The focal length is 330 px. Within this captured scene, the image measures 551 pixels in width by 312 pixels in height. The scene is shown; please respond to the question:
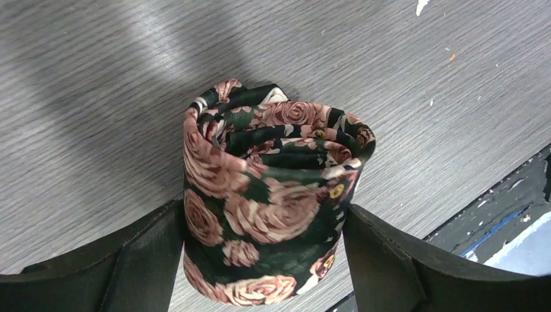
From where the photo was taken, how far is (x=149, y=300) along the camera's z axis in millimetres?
101

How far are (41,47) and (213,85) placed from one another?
0.06m

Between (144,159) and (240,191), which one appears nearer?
(240,191)

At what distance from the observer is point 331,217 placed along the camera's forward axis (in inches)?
4.61

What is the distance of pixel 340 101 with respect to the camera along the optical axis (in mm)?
180

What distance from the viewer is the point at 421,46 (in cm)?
19.1

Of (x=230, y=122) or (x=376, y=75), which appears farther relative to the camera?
(x=376, y=75)

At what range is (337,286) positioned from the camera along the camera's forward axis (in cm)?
25.5

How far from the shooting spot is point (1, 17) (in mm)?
102

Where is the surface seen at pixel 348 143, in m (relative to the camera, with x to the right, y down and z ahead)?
(0.030, -0.005, 0.138)

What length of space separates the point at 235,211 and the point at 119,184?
0.06 meters

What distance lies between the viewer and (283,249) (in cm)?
11.5

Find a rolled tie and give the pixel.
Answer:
(268, 203)

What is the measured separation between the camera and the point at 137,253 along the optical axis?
9.3 cm

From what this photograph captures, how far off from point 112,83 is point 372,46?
0.417 ft

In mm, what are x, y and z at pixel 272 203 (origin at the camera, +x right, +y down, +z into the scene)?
(-1, 15, 105)

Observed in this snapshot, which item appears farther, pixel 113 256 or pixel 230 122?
pixel 230 122

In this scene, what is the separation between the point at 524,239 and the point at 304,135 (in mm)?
386
